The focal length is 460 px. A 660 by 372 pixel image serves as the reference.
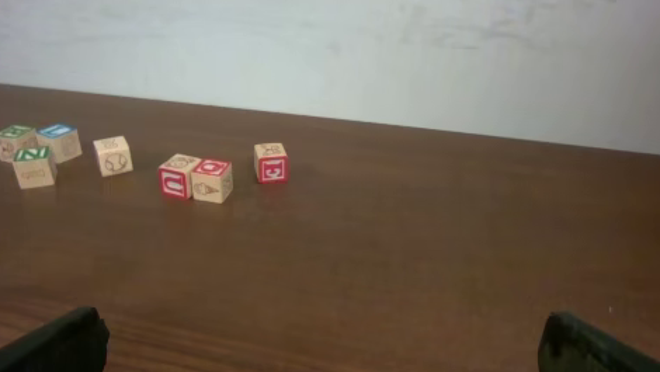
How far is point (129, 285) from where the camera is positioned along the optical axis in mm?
340

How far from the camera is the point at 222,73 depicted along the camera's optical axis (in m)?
0.619

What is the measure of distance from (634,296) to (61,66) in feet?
2.427

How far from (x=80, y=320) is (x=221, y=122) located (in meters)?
0.532

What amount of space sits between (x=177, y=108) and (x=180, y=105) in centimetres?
1.2

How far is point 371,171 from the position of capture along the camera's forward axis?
1.674ft

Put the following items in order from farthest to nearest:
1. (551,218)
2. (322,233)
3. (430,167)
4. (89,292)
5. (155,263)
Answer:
(430,167), (551,218), (322,233), (155,263), (89,292)

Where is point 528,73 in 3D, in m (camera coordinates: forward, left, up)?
(0.562, -0.246, 0.139)

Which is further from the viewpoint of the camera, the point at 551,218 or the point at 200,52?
the point at 200,52

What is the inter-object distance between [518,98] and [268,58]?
1.077 feet

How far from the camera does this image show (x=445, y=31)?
0.548 meters

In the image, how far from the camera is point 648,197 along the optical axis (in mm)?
499

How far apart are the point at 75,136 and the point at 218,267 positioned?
257 millimetres

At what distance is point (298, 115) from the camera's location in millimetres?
630

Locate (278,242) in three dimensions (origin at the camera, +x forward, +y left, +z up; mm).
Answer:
(395, 44, -48)

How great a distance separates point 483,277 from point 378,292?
0.090 m

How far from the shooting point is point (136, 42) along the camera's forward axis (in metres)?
0.612

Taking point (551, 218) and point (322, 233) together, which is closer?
point (322, 233)

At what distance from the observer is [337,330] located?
317 millimetres

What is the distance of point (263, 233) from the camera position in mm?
403

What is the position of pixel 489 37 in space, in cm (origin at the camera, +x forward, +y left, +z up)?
(54.4, -19.2, 18.0)

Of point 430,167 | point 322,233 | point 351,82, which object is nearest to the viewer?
point 322,233
